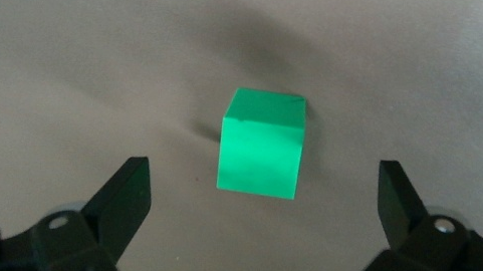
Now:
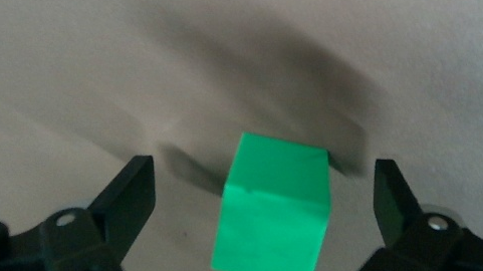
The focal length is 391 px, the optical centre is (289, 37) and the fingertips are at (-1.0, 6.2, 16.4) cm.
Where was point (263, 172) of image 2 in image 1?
[250, 113]
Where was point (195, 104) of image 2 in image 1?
[193, 73]
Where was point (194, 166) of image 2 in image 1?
[197, 122]
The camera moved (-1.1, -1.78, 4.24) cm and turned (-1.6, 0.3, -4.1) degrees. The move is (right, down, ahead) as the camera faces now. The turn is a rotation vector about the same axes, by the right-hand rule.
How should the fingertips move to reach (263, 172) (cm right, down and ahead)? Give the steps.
Same point in image 1: (250, 113)
Lens distortion: small
Without the rotation = (250, 113) rotated by (1.6, -0.3, 4.1) degrees = (243, 99)
Shift in y = 99 - 172 = -73 px
Pixels from centre = 99 - 37 = 62 px
Depth = (focal length · move down - pixels from centre · move ahead) / shift = (391 · (-1.78) - 62 · 4.24) / (-73) = (-695.98 - 262.88) / (-73) = -958.86 / (-73) = 13.1 cm
Right of the camera = (x - centre x) · depth / focal length = (263 - 289) · 13.1 / 391 = -0.9 cm
Down from the camera = (y - centre y) · depth / focal length = (172 - 37) · 13.1 / 391 = 4.5 cm
Offset = (right, down, depth) - fingertips = (-0.9, 4.5, 13.1) - (-1.0, 6.2, 16.4) = (0.1, -1.7, -3.3) cm
If I closed now, would that point be between the fingertips? no
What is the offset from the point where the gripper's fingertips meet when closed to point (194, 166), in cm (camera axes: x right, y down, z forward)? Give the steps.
Same point in image 1: (197, 122)
Lens distortion: small
Without the rotation = (197, 122) rotated by (1.6, -0.3, 4.1) degrees = (190, 104)
Shift in y = 104 - 166 = -62 px
Pixels from centre = 104 - 37 = 67 px
Depth = (focal length · move down - pixels from centre · move ahead) / shift = (391 · (-1.78) - 67 · 4.24) / (-62) = (-695.98 - 284.08) / (-62) = -980.06 / (-62) = 15.8 cm
Right of the camera = (x - centre x) · depth / focal length = (194 - 289) · 15.8 / 391 = -3.8 cm
Down from the camera = (y - centre y) · depth / focal length = (166 - 37) · 15.8 / 391 = 5.2 cm
Offset = (right, down, depth) - fingertips = (-3.8, 5.2, 15.8) - (-1.0, 6.2, 16.4) = (-2.8, -1.0, -0.6) cm
If I closed now, would that point be between the fingertips? maybe
